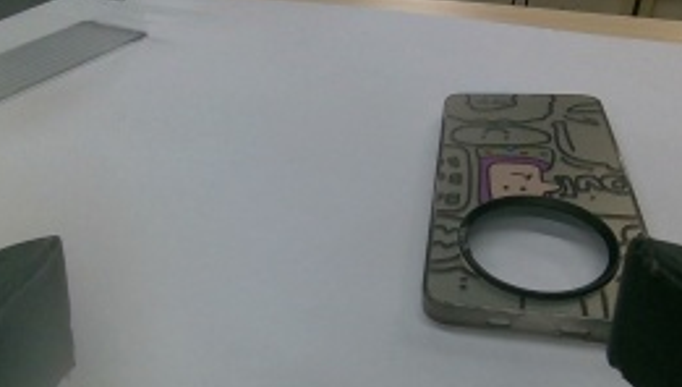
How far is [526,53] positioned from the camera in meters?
0.389

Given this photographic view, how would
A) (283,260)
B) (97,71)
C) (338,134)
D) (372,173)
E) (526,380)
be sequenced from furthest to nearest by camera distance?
(97,71) → (338,134) → (372,173) → (283,260) → (526,380)

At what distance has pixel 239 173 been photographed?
0.295 m

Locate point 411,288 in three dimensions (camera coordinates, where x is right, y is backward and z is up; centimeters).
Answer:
(2.7, -22.0, -3.7)

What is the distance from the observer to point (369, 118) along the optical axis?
1.095ft

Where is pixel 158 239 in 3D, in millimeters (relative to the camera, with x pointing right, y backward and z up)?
(-84, -254, -21)

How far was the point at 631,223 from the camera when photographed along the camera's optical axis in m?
0.229

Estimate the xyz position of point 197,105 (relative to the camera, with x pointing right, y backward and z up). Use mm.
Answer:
(-94, -364, 57)

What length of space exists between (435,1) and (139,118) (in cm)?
32.1

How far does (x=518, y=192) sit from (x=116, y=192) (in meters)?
0.196

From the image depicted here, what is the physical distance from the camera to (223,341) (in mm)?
204

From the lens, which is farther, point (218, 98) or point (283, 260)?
point (218, 98)

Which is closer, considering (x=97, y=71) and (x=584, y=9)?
(x=97, y=71)

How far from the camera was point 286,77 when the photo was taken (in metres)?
0.391

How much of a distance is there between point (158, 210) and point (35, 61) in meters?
0.215

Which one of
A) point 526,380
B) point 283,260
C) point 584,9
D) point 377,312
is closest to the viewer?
point 526,380

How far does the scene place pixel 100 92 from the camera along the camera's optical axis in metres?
0.393

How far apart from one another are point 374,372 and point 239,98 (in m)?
0.230

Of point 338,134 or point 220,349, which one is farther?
point 338,134

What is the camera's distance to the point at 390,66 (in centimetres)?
39.0

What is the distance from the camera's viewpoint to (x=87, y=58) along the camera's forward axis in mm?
440

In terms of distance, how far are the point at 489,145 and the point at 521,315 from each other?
10.5 centimetres

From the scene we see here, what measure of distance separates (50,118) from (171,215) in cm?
16.0
